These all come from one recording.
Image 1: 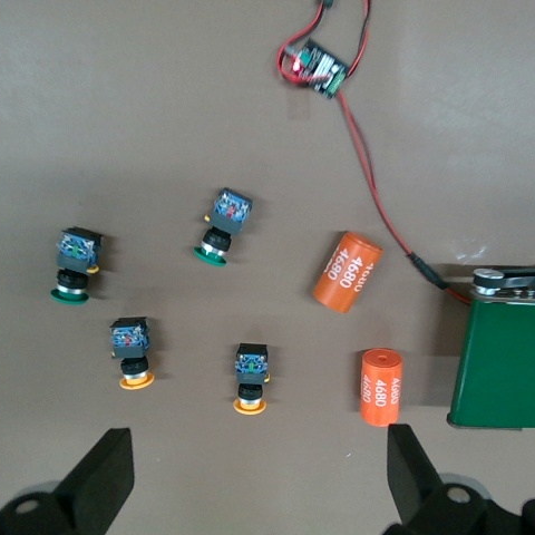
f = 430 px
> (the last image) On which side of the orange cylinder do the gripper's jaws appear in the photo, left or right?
left
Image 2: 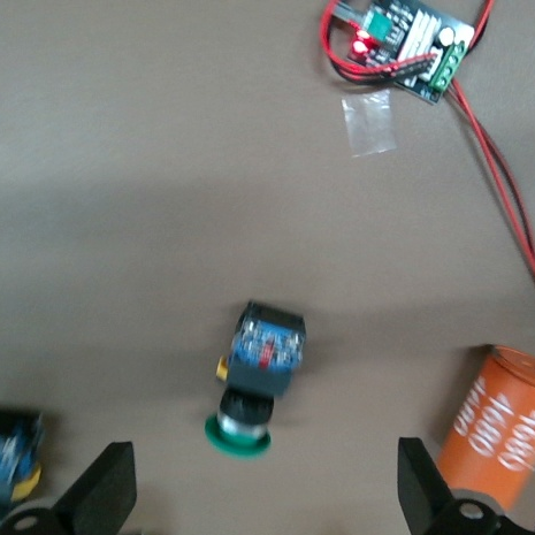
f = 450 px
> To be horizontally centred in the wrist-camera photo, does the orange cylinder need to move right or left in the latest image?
left
